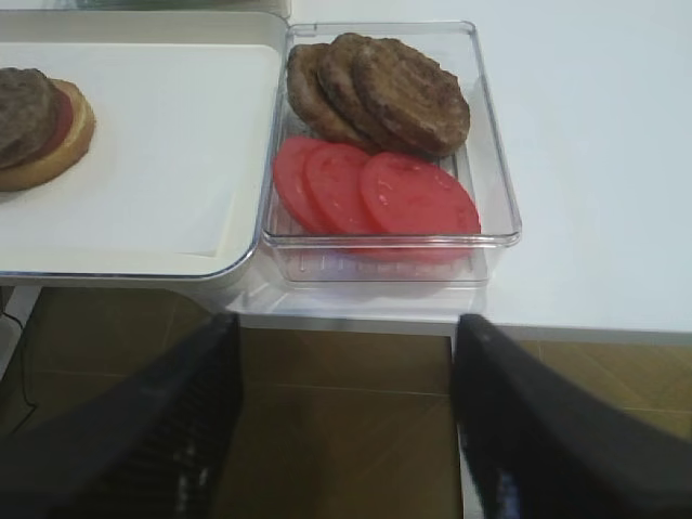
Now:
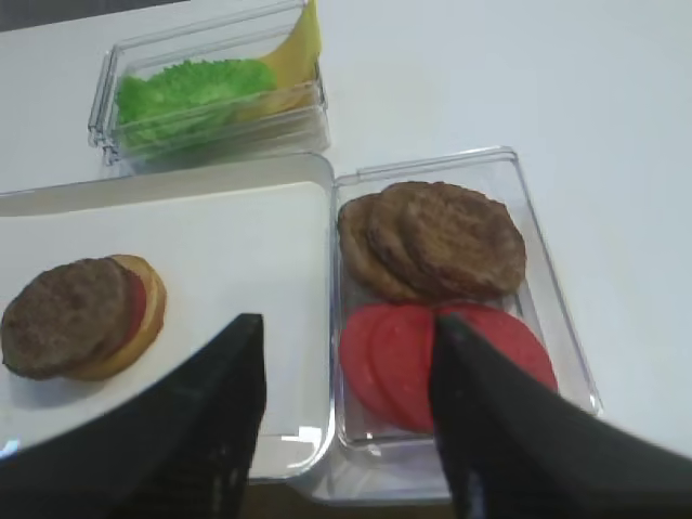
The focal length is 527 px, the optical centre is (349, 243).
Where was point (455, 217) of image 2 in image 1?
[407, 73]
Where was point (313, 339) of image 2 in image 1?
[247, 179]
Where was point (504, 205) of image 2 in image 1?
[455, 77]
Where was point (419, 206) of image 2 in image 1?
[373, 50]
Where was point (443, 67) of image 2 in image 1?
out of view
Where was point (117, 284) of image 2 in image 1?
[42, 92]
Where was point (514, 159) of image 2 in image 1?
[472, 32]
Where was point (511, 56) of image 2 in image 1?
out of view
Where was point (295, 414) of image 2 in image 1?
[219, 237]
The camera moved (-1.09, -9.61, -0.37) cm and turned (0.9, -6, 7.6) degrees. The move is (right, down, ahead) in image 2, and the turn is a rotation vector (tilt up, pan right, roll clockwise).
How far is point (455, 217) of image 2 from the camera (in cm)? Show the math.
In image 1: (407, 73)
Lens distortion: small
Without the rotation = (407, 73) rotated by (-0.9, 6, -7.6) degrees = (440, 70)
Parallax in y = 70 − 217 = -147 px
Pixels from centre = 70 − 243 = -173 px
Depth = (focal length × move down − pixels from centre × move ahead) ÷ parallax = (527 × (-9.61) − (-173) × (-0.37)) ÷ (-147) = (-5064.47 − 64.01) ÷ (-147) = -5128.48 ÷ (-147) = 34.9 cm
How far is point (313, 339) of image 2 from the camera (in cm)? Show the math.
In image 1: (247, 179)
Lens distortion: small
Without the rotation = (247, 179) rotated by (-0.9, 6, -7.6) degrees = (296, 198)
Parallax in y = 198 − 339 = -141 px
Pixels from centre = 198 − 243 = -45 px
Depth = (focal length × move down − pixels from centre × move ahead) ÷ parallax = (527 × (-9.61) − (-45) × (-0.37)) ÷ (-141) = (-5064.47 − 16.65) ÷ (-141) = -5081.12 ÷ (-141) = 36.0 cm
